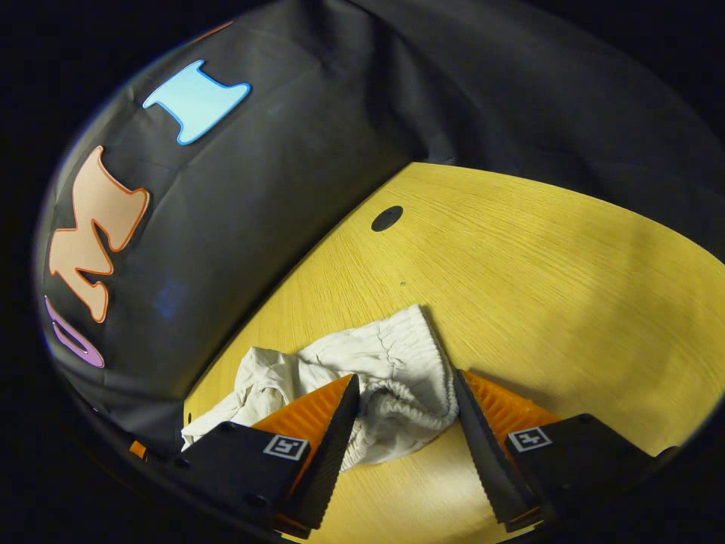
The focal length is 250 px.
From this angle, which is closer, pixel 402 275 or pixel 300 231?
pixel 402 275

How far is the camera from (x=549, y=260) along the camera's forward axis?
0.139m

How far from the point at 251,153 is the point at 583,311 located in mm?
479

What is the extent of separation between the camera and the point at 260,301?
0.491m

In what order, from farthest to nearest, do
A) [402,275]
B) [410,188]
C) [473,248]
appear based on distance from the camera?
[410,188] → [402,275] → [473,248]

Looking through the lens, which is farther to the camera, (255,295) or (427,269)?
(255,295)

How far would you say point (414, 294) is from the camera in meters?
0.212

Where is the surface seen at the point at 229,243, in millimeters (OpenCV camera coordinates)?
(-250, -60, 398)

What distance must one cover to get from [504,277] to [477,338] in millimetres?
58

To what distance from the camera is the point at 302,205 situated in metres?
0.417

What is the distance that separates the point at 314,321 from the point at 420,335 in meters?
0.161

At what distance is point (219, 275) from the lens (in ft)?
1.375

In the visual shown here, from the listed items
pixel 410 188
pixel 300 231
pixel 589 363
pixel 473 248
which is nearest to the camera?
pixel 589 363

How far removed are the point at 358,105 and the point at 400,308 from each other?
16.27 inches

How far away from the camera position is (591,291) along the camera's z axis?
0.102 meters

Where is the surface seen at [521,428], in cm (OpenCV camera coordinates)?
(5.9, 7.0, 5.9)

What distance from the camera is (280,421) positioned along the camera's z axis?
0.084m

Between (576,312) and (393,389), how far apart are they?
4.97 inches

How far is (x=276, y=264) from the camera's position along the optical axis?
1.506 feet

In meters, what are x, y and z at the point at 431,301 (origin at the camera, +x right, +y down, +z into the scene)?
(0.057, 0.028, 0.192)

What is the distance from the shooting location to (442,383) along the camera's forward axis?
128 mm

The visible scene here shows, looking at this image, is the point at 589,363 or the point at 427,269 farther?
the point at 427,269

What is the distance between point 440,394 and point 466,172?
0.317 m
